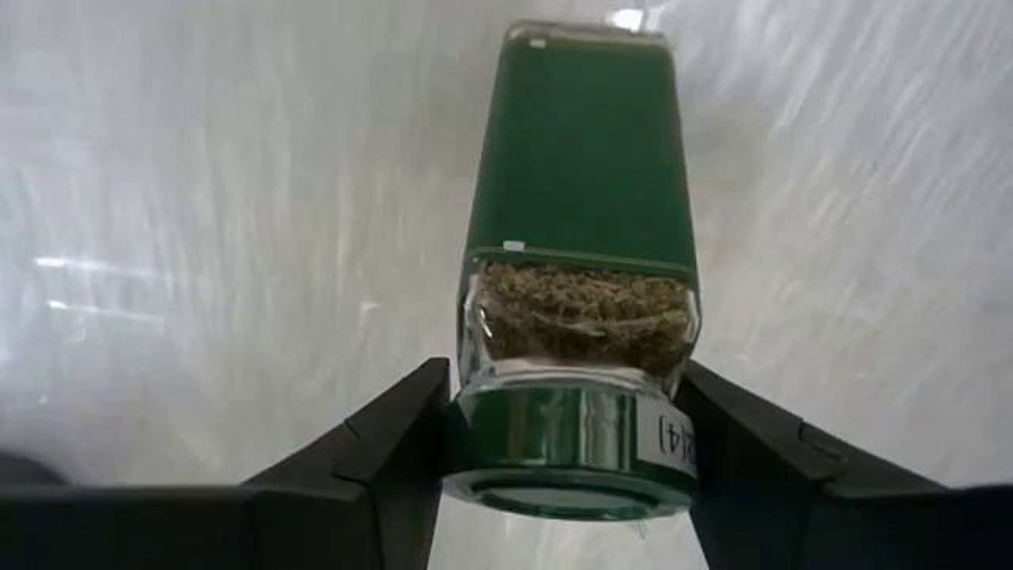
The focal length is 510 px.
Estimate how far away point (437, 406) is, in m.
0.090
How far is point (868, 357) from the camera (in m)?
0.193
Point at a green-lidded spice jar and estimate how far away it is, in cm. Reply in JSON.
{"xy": [572, 448], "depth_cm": 7.2}
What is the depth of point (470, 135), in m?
0.153
